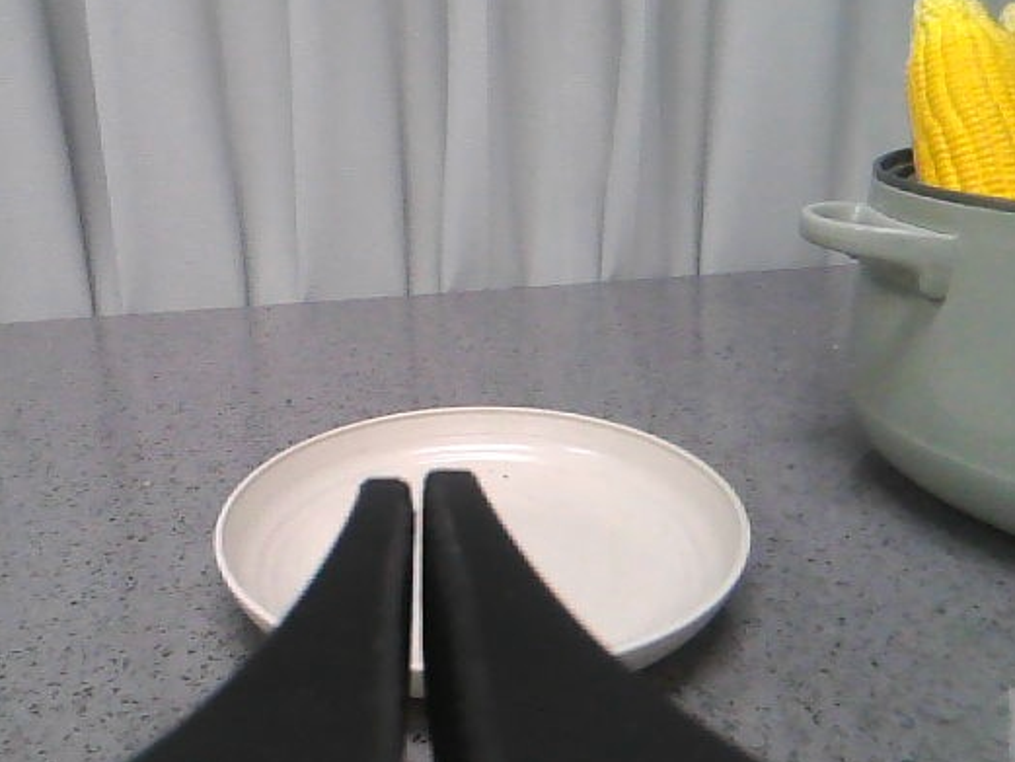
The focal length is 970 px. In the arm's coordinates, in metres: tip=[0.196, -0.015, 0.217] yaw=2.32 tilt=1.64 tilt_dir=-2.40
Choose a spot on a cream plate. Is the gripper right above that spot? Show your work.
Cream plate: pixel (626, 523)
Spot straight below the gripper: below the picture
Error right in the picture ≈ 0.081 m
Error up in the picture ≈ 0.236 m
Picture right, in the arm's axes = (cos(yaw), sin(yaw)) = (cos(2.32), sin(2.32)) = (-0.681, 0.732)
Picture up, in the arm's axes = (-sin(yaw), cos(yaw)) = (-0.732, -0.681)
Move = error right · picture right + error up · picture up = 0.081 · (-0.681, 0.732) + 0.236 · (-0.732, -0.681) = (-0.228, -0.101) m
Target = tip + move = (0.196, -0.015) + (-0.228, -0.101) = (-0.032, -0.116) m
Distance to move = √((-0.228)² + (-0.101)²) = 0.249 m
Lined up (within 0.02 m)? 0.249 ≥ 0.02, so no
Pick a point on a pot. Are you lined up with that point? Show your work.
Pot: pixel (955, 293)
Spot straight below the gripper: below the picture
Error right in the picture ≈ 0.198 m
Error up in the picture ≈ 0.230 m
Picture right, in the arm's axes = (cos(yaw), sin(yaw)) = (cos(2.32), sin(2.32)) = (-0.681, 0.732)
Picture up, in the arm's axes = (-sin(yaw), cos(yaw)) = (-0.732, -0.681)
Move = error right · picture right + error up · picture up = 0.198 · (-0.681, 0.732) + 0.230 · (-0.732, -0.681) = (-0.303, -0.012) m
Target = tip + move = (0.196, -0.015) + (-0.303, -0.012) = (-0.107, -0.027) m
Distance to move = √((-0.303)² + (-0.012)²) = 0.303 m
Lined up (within 0.02 m)? 0.303 ≥ 0.02, so no
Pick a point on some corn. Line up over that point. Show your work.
Corn: pixel (982, 121)
Spot straight below the gripper: below the picture
Error right in the picture ≈ 0.235 m
Error up in the picture ≈ 0.291 m
Picture right, in the arm's axes = (cos(yaw), sin(yaw)) = (cos(2.32), sin(2.32)) = (-0.681, 0.732)
Picture up, in the arm's axes = (-sin(yaw), cos(yaw)) = (-0.732, -0.681)
Move = error right · picture right + error up · picture up = 0.235 · (-0.681, 0.732) + 0.291 · (-0.732, -0.681) = (-0.373, -0.026) m
Target = tip + move = (0.196, -0.015) + (-0.373, -0.026) = (-0.177, -0.041) m
Distance to move = √((-0.373)² + (-0.026)²) = 0.374 m
Lined up before moving (within 0.02 m)? 0.374 ≥ 0.02, so no
